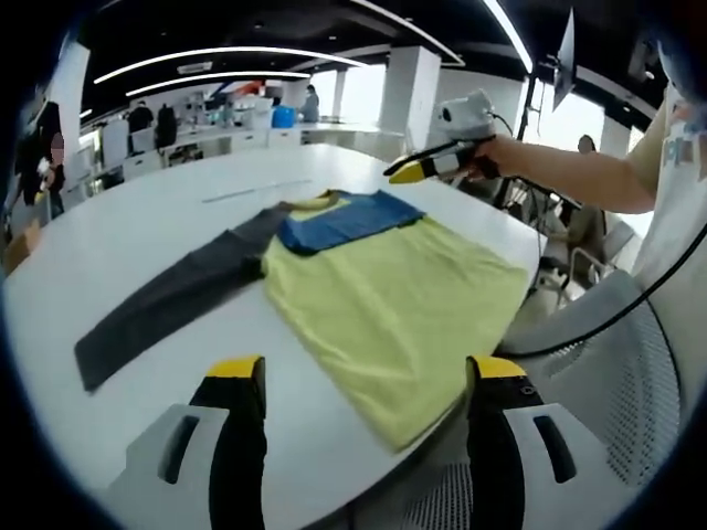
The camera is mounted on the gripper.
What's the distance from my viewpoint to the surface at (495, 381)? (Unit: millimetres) About 80 mm.
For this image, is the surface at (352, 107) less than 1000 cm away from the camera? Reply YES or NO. YES.
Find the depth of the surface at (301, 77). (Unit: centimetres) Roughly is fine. About 497 cm.
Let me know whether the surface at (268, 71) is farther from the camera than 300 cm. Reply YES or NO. YES.
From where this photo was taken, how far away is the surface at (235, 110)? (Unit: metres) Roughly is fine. About 4.46 m.
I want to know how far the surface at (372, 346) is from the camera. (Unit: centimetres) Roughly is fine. About 21 cm.
